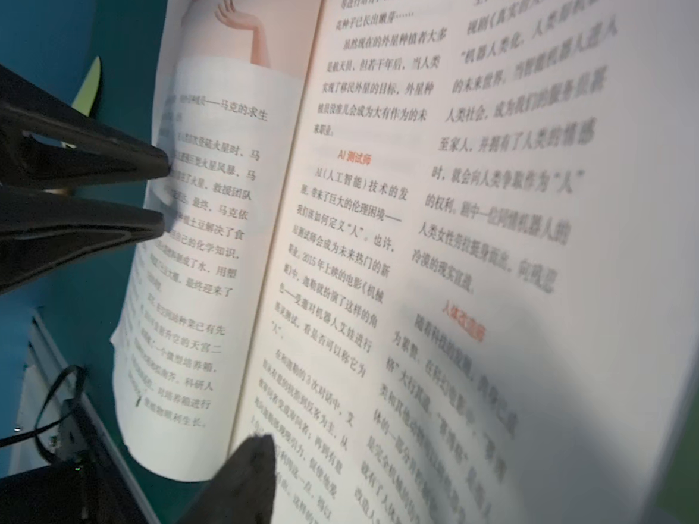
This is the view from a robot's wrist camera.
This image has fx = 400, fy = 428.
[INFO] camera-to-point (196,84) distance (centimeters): 17.8
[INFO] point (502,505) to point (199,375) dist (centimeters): 13.6
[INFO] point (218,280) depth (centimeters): 18.4
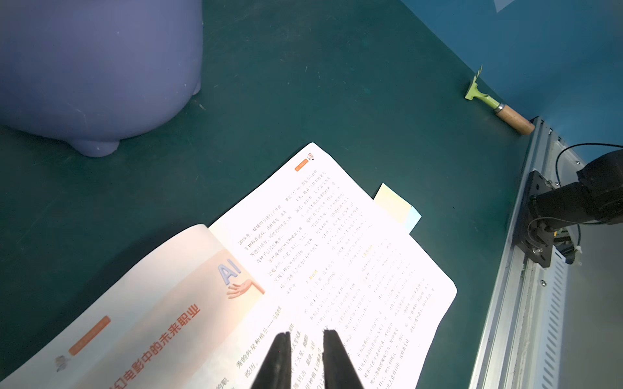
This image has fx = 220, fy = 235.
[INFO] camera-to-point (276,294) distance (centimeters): 20.1
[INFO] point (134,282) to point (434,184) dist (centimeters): 36.7
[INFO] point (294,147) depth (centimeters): 26.8
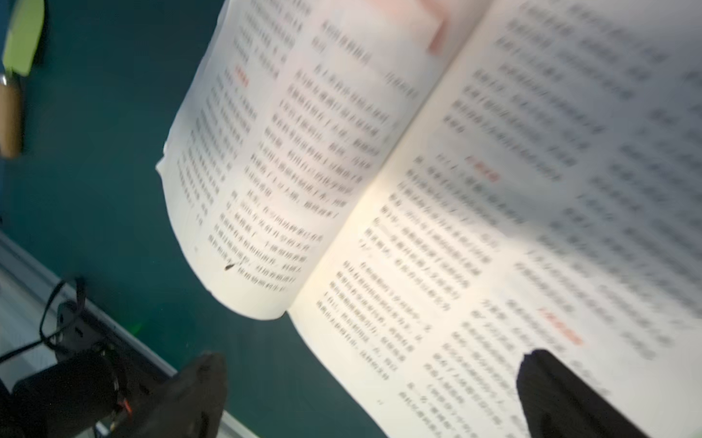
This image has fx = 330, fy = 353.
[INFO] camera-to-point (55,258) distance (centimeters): 38.0
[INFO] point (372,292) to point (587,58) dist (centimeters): 15.4
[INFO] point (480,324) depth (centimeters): 17.2
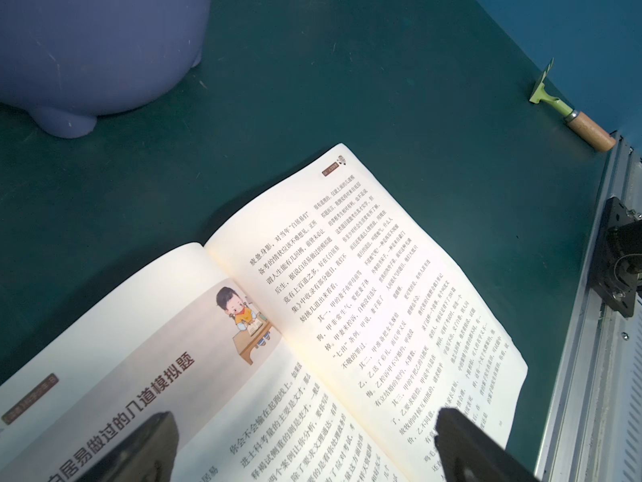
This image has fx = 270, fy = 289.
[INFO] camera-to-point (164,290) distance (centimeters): 13.8
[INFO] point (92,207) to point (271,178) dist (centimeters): 12.4
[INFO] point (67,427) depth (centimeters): 11.3
